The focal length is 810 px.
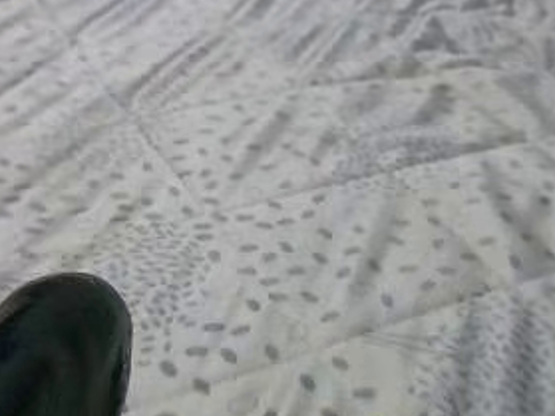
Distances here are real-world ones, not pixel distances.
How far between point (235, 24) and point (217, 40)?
1.02 inches

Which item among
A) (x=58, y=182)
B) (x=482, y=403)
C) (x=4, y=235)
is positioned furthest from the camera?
(x=58, y=182)

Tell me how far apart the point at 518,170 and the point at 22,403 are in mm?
368

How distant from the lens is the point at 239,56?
0.493m

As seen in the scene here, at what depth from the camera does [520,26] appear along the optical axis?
22.43 inches

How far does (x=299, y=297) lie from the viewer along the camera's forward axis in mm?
317

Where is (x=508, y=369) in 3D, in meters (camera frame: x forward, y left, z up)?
(0.290, -0.085, -0.060)

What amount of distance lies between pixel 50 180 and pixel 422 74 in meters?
0.234

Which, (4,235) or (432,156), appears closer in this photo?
(4,235)

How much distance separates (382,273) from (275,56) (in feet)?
0.681

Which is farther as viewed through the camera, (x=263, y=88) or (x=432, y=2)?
(x=432, y=2)

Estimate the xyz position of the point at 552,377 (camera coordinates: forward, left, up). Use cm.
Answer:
(28.7, -10.1, -6.2)

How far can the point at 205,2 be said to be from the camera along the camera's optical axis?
21.91 inches

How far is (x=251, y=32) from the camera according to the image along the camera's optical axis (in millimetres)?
522

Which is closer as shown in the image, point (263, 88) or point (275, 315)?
point (275, 315)

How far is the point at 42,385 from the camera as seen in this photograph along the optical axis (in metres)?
0.074

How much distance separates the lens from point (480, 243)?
13.88 inches

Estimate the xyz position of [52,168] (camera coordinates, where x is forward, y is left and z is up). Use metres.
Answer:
(0.382, 0.102, 0.017)

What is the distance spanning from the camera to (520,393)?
0.280m

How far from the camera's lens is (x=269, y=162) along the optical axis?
39.8 centimetres

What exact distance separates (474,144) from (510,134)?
0.091 feet

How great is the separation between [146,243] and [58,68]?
169 mm

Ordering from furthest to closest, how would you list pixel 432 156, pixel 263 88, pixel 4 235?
pixel 263 88 > pixel 432 156 > pixel 4 235
